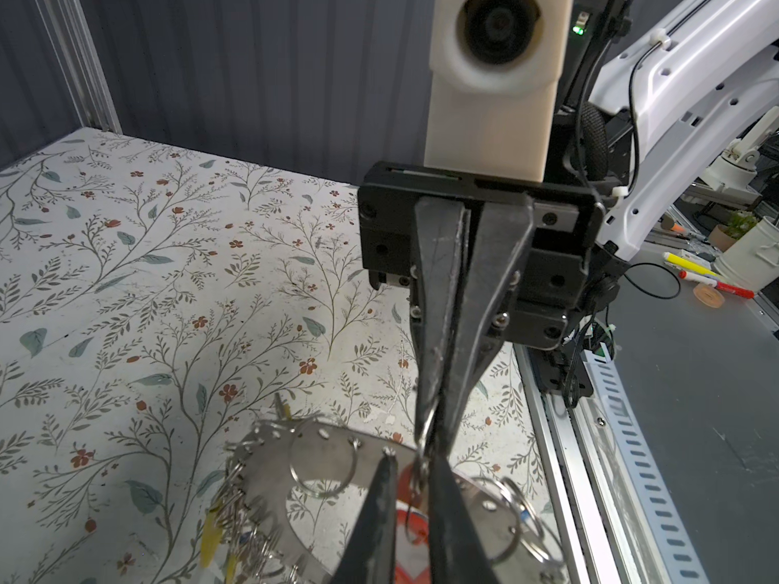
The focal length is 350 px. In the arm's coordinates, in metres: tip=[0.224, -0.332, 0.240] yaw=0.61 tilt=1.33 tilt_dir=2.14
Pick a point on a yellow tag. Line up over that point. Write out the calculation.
Yellow tag: pixel (211, 531)
Going straight down, the gripper lands: below the image
Offset right in the image ≈ -0.108 m
Offset up in the image ≈ 0.041 m
Image right, in the arm's axes = (cos(yaw), sin(yaw)) = (cos(0.61), sin(0.61)) = (0.820, 0.573)
Image up, in the arm's axes = (-sin(yaw), cos(yaw)) = (-0.573, 0.820)
Move = offset right × image right + offset up × image up = -0.108 × (0.820, 0.573) + 0.041 × (-0.573, 0.820) = (-0.112, -0.028) m
Target = tip + move = (0.224, -0.332) + (-0.112, -0.028) = (0.112, -0.360) m
Distance to move = √((-0.112)² + (-0.028)²) = 0.115 m
Already lined up (within 0.02 m)? 0.115 ≥ 0.02, so no
